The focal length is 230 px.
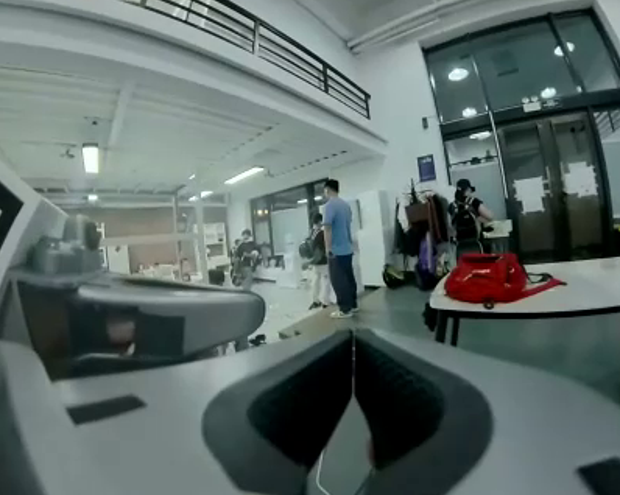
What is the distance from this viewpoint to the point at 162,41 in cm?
134.9

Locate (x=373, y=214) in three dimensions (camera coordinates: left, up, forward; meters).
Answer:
(-1.062, 0.560, 3.852)

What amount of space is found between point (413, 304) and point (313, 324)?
1.263m

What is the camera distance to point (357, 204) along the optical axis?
405.2 centimetres

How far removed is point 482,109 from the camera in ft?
9.419

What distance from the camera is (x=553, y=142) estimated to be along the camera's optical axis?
2199 millimetres

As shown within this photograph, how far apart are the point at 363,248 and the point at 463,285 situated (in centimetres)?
314.2

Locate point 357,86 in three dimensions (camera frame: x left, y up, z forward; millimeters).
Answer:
(-776, 2904, 3597)

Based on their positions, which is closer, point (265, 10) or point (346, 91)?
point (265, 10)

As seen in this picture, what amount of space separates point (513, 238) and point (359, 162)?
311.4 centimetres

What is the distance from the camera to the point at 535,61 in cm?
205.2

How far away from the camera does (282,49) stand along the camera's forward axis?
96.17 inches

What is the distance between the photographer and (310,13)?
117.25 inches

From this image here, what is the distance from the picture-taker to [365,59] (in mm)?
3885

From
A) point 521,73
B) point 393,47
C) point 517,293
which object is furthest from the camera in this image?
point 393,47

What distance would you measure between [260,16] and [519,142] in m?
4.333

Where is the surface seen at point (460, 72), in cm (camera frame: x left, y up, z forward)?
(-261.4, 313.7, 297.6)

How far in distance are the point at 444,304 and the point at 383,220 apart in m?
3.121

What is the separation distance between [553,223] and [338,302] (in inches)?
137.04

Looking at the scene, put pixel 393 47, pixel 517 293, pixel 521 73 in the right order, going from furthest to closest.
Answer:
1. pixel 393 47
2. pixel 521 73
3. pixel 517 293

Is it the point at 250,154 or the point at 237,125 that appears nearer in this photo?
the point at 237,125

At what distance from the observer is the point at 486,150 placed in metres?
2.962

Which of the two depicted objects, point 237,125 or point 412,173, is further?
point 412,173
